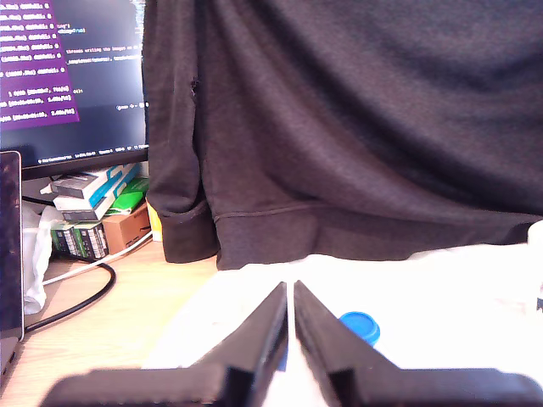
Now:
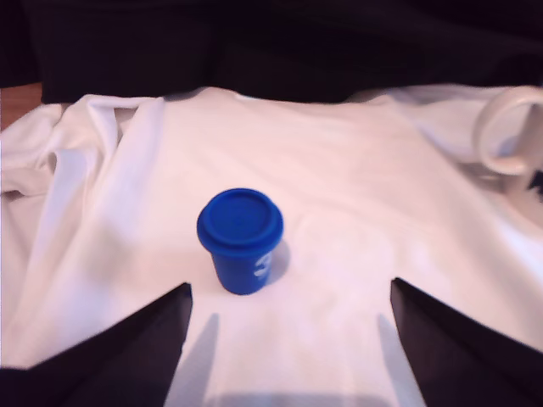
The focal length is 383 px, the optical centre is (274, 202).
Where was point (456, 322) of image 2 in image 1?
on the gripper
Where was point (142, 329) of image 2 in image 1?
on the gripper
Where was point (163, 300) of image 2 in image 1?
on the gripper
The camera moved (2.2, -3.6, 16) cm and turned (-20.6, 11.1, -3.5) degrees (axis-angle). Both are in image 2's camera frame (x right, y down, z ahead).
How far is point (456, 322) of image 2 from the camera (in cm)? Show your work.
In image 1: it moves with the camera, so can't triangulate
Depth by eye ≈ 9.7 cm
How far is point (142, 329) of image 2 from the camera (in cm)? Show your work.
In image 1: it moves with the camera, so can't triangulate
Depth by eye ≈ 9.7 cm
